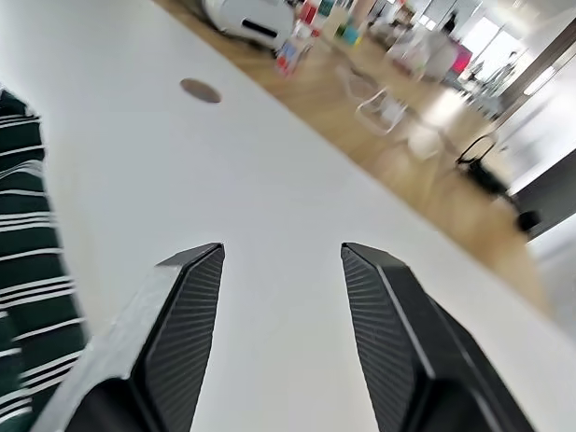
the spot at (189, 412)/the spot at (423, 156) closer to camera	spot at (189, 412)
measured depth of the spot at (379, 410) (centimeters)	6.6
3D distance between the spot at (191, 361) and the spot at (233, 6) (centimeters)	56.6
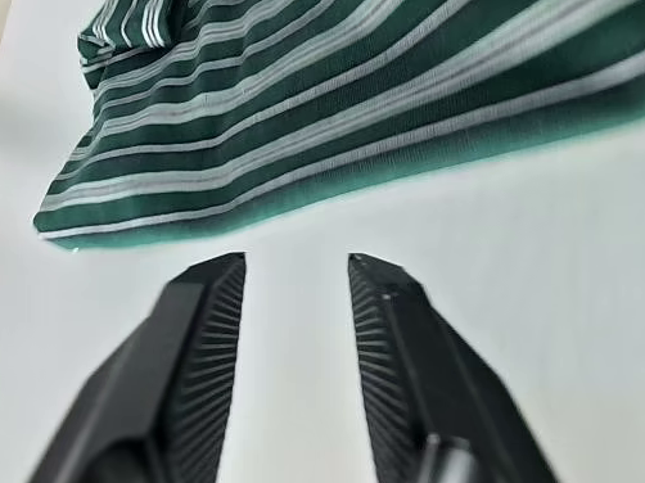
the spot at (536, 297)/the striped cloth at (382, 70) closer to camera	spot at (536, 297)
measured depth of the spot at (445, 79) (centimeters)	13.0
3D distance between the striped cloth at (382, 70) and the spot at (231, 14) (centimeters)	11.8
